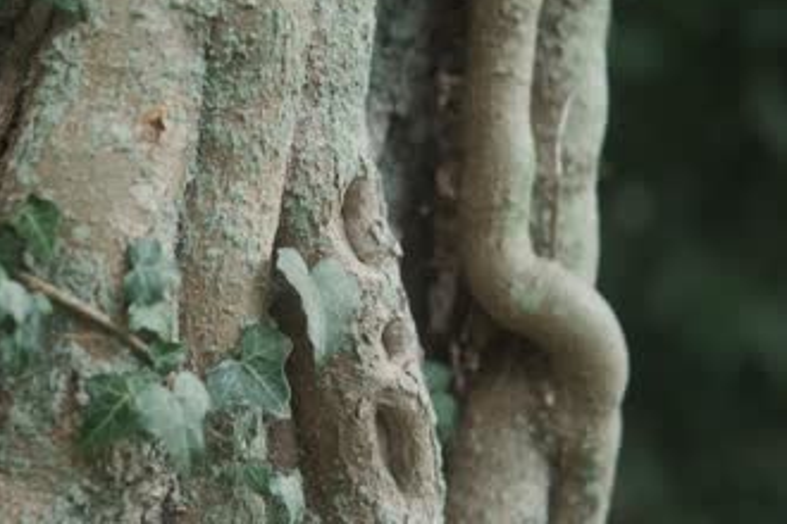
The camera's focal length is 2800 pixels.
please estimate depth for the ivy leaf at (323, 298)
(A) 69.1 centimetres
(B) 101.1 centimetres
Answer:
(B)
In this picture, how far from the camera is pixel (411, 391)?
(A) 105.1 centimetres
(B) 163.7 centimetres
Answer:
(A)
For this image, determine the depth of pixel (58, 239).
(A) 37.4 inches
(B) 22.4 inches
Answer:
(A)
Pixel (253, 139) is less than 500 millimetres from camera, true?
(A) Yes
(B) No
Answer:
(B)
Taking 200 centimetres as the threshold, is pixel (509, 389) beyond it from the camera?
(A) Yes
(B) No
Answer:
(B)
